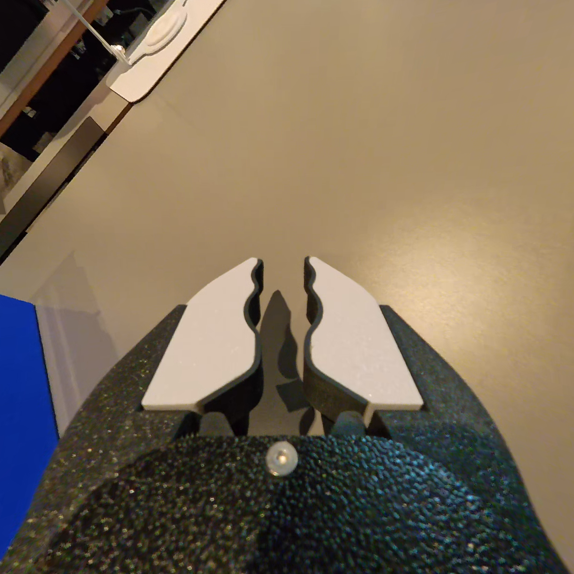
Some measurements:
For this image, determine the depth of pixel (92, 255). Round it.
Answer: 11 in.
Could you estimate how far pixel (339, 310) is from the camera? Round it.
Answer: 4 in.
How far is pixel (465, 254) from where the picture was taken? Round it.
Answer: 5 in.
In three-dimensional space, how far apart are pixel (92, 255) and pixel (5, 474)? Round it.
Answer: 7 in.
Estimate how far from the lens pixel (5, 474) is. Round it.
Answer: 7 in.
